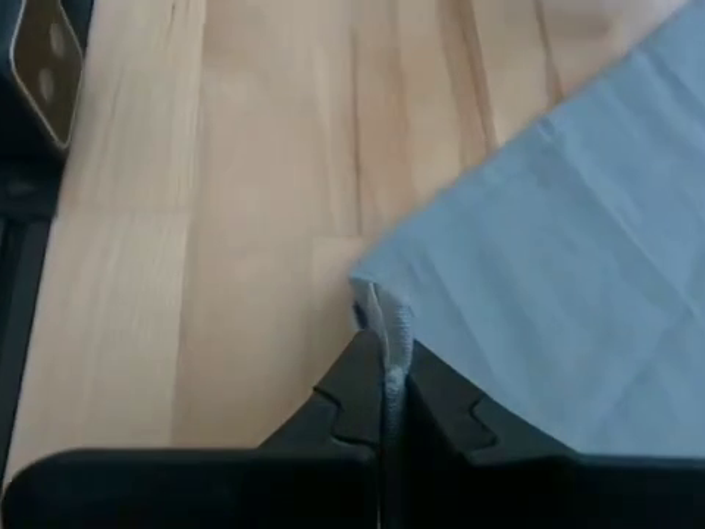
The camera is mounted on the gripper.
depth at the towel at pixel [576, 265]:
21.7 cm
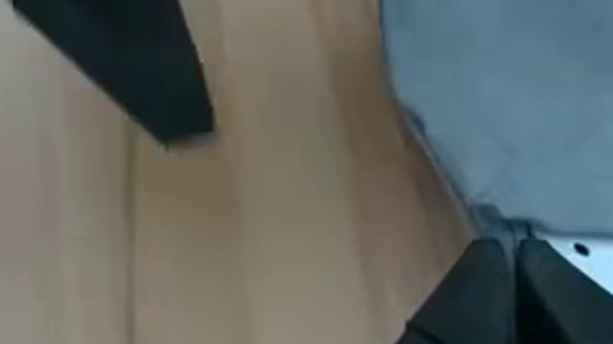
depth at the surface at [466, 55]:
16.3 cm
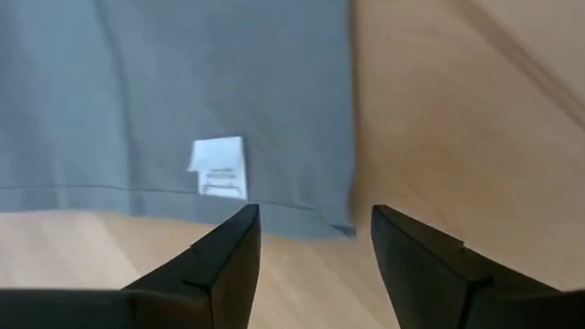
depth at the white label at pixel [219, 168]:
14.4 cm
